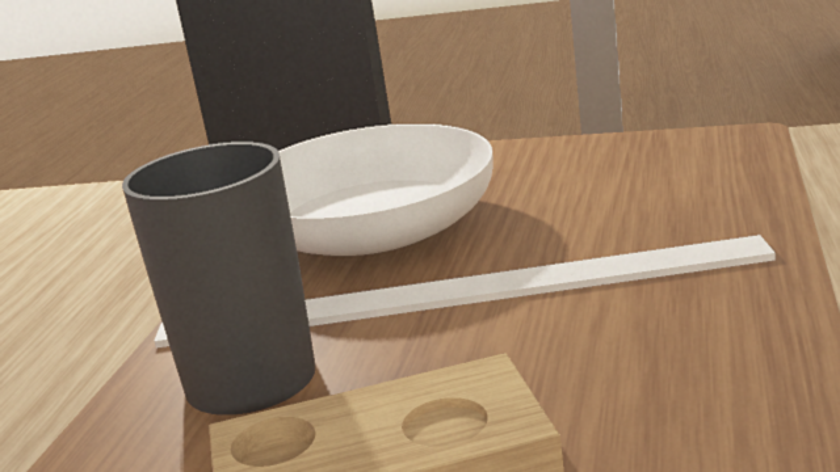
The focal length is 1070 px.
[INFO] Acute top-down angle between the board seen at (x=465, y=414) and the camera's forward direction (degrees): 81
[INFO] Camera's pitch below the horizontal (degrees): 23
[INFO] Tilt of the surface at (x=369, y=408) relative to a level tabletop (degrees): 0
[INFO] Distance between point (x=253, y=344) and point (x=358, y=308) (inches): 2.8
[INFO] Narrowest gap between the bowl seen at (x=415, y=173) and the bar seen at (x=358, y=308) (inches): 0.8
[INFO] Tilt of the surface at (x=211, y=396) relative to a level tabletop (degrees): 88
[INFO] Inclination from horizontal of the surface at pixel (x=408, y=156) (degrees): 52
